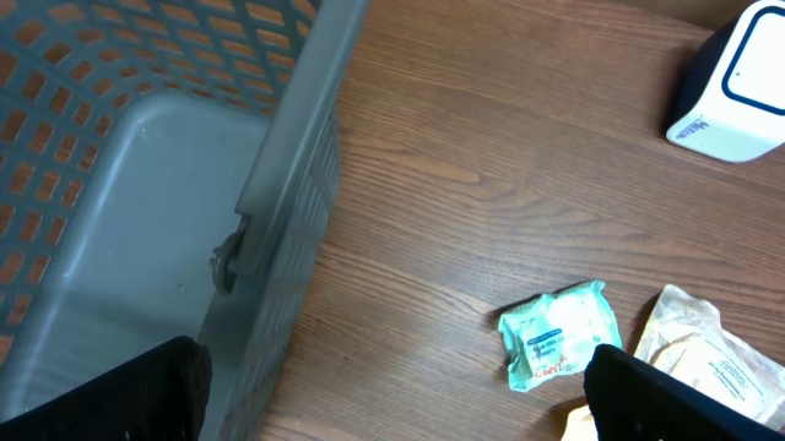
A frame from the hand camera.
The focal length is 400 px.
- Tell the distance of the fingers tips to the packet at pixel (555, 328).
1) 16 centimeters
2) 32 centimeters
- 2
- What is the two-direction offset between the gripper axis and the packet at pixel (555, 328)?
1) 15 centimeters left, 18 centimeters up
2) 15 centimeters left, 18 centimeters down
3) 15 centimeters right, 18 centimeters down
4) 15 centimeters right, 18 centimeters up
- 3
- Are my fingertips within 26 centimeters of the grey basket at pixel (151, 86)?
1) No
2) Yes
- 1
